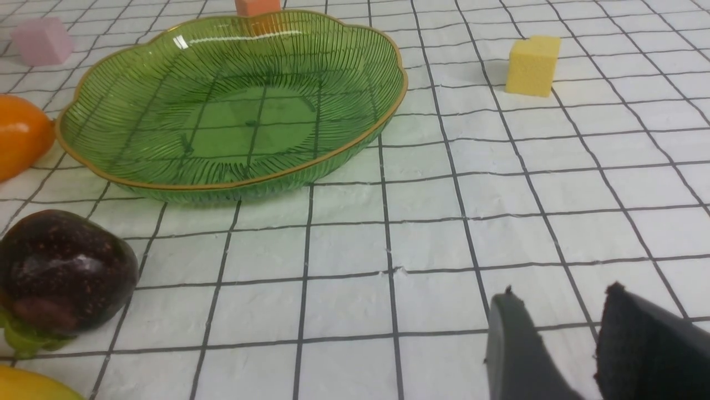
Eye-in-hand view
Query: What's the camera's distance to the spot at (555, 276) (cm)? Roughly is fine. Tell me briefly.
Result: Close to 27 centimetres.
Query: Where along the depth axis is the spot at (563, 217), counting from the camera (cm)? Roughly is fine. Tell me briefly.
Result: 30 centimetres.
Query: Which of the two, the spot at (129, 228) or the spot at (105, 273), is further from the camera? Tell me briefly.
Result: I think the spot at (129, 228).
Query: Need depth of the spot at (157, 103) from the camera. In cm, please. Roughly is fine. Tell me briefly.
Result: Its depth is about 42 centimetres.
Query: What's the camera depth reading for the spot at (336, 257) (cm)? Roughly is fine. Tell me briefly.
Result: Estimated at 29 centimetres.
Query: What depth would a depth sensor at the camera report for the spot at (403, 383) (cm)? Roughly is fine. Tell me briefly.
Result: It's 23 centimetres away.
